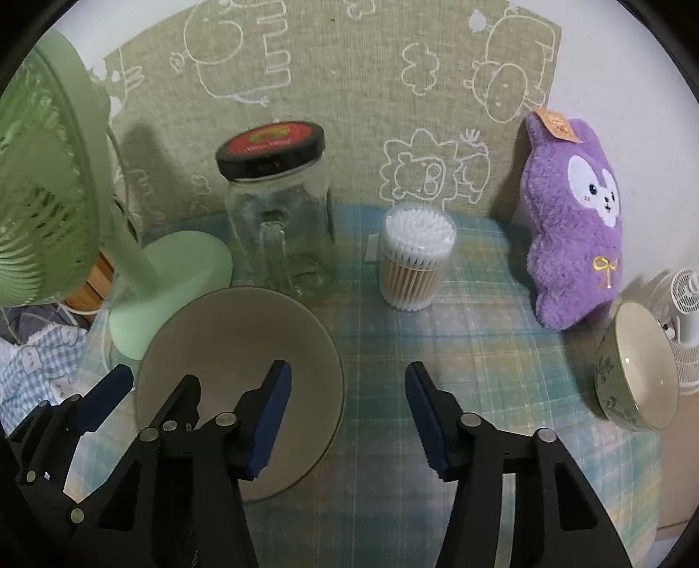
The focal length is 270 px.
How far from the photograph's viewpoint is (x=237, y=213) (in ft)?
0.51

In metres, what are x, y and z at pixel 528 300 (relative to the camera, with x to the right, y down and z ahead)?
(0.185, 0.001, 0.231)

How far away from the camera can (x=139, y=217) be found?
0.31 m

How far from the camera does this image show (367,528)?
0.13 meters

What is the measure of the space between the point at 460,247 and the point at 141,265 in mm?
334

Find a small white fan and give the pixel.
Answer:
(686,297)

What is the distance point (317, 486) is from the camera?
14.9 cm

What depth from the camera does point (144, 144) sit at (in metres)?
0.22

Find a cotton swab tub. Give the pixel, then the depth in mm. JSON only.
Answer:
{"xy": [415, 261], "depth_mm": 184}

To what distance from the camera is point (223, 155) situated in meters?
0.13

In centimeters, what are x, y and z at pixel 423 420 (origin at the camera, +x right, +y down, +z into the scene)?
(2.7, 4.4, 8.8)

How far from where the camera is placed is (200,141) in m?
0.23

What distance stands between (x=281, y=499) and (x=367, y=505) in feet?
0.19

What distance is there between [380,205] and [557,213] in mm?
197

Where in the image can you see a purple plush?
(576,223)

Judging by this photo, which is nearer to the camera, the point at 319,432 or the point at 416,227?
the point at 319,432

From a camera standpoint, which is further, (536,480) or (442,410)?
(442,410)

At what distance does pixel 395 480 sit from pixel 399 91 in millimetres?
318

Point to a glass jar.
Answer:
(279,218)

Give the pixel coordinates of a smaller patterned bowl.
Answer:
(638, 372)

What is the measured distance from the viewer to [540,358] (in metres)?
0.19
